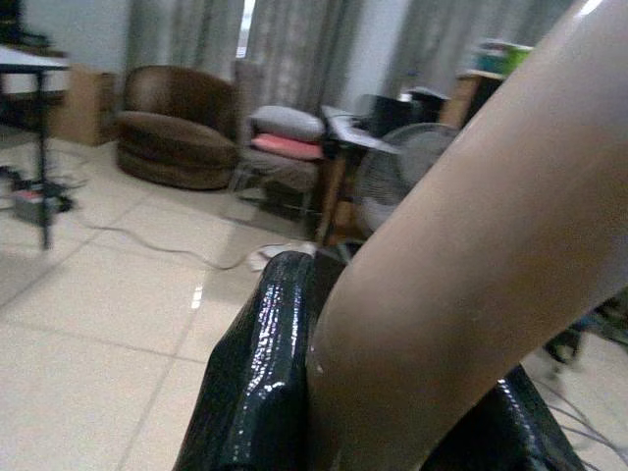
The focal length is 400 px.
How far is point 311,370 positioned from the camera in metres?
0.06

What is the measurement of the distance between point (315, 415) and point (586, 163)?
5.1 centimetres

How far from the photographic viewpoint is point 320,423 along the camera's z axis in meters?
0.06

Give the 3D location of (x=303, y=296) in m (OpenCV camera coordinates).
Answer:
(-0.002, 0.012, 0.071)

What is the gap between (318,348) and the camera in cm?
6.1

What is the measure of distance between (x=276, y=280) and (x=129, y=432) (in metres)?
1.01

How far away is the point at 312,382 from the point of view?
60 millimetres

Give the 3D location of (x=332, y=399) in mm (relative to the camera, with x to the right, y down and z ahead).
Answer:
(2, 25, 58)

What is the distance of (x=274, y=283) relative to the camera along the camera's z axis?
2.92 inches

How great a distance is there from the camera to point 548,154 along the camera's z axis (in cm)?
5.0

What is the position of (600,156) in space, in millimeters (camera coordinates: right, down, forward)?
(34, -9, 47)

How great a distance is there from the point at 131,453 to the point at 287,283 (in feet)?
3.26

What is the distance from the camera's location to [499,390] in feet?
0.20

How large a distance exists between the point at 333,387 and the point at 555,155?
4.3cm

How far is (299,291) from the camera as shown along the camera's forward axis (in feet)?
0.24

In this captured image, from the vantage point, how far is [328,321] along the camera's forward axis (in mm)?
61
